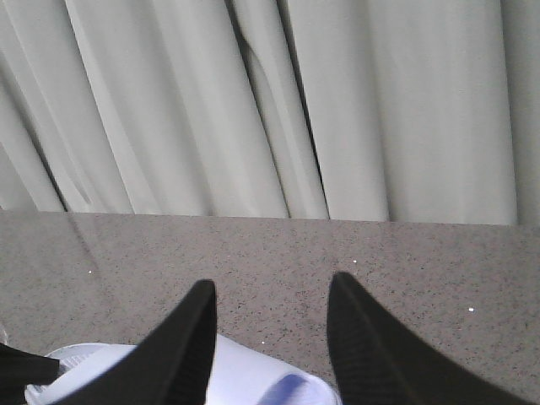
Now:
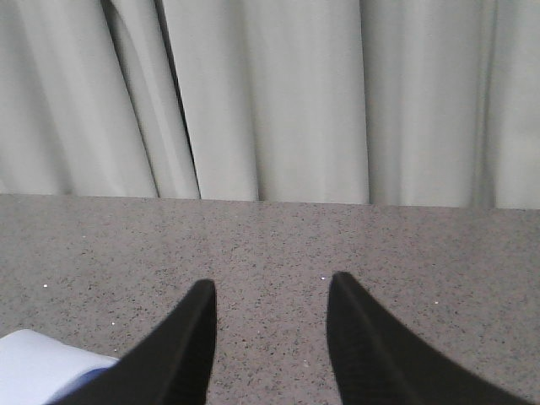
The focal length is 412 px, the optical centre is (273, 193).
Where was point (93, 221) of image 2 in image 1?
[234, 241]
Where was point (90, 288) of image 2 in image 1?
[239, 306]
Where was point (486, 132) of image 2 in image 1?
out of view
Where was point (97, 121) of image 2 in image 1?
[235, 150]
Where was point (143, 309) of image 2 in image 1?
[289, 330]
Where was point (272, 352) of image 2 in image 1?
hidden
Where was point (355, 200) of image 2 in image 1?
[501, 221]
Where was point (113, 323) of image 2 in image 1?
[263, 342]
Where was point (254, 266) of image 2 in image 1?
[392, 292]
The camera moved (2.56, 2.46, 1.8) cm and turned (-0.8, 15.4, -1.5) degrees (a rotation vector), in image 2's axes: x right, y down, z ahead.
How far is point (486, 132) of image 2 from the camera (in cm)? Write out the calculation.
Match in image 1: out of view, so can't triangulate
Depth by eye ≈ 55.1 cm
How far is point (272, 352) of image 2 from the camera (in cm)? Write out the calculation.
Match in image 1: hidden, so can't triangulate
Depth by eye ≈ 37.1 cm
